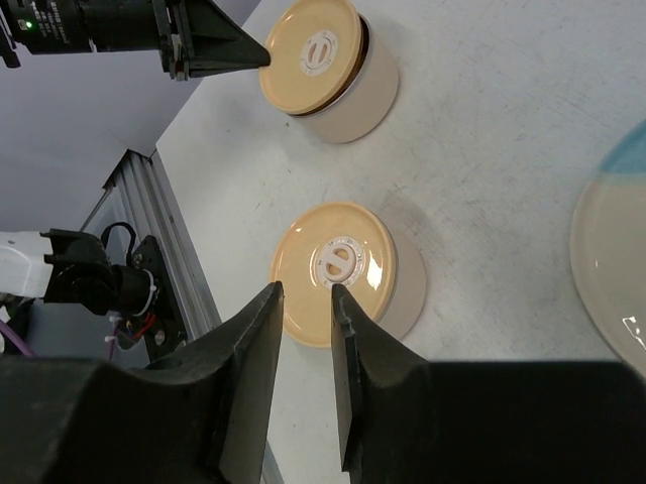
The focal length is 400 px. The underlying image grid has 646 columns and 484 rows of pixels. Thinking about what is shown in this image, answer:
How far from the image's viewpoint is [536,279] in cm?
28.0

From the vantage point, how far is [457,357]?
298 millimetres

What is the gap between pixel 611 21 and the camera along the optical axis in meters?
0.30

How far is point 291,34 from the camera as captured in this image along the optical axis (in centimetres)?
39.9

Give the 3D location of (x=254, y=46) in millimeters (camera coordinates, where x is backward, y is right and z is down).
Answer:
(-381, -66, -195)

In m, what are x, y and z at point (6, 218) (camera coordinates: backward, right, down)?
(-0.716, -0.581, -0.054)

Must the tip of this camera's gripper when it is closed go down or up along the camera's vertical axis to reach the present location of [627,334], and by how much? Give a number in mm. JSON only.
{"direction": "down", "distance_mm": 35}

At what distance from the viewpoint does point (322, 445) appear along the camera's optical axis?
1.134 feet

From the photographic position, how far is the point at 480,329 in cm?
29.4

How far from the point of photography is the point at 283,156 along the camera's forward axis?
0.48 metres

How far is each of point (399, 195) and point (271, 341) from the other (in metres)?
0.27

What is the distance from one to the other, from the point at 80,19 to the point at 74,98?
1.246ft

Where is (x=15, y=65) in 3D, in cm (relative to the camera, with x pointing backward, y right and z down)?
(-32.1, -25.2, -15.0)

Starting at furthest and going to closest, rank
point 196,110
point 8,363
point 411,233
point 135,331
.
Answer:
point 196,110 → point 135,331 → point 411,233 → point 8,363

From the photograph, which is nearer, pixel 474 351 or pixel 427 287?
pixel 474 351

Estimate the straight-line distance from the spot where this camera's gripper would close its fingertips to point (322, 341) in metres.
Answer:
0.14

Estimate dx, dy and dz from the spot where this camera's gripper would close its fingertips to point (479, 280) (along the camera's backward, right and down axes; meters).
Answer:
(-0.154, 0.127, 0.009)

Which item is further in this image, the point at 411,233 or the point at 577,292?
the point at 411,233

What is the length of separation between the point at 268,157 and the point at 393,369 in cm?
45.4

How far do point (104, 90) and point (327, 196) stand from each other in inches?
18.85

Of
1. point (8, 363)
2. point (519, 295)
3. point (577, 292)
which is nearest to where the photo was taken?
point (8, 363)

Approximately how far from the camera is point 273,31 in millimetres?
410

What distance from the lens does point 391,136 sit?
391mm

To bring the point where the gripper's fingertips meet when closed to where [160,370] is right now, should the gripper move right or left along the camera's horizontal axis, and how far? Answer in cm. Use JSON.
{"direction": "left", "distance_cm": 2.1}

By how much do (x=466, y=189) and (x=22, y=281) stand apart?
0.46 m

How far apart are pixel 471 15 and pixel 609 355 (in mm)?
317

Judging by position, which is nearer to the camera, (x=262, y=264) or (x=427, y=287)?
(x=427, y=287)
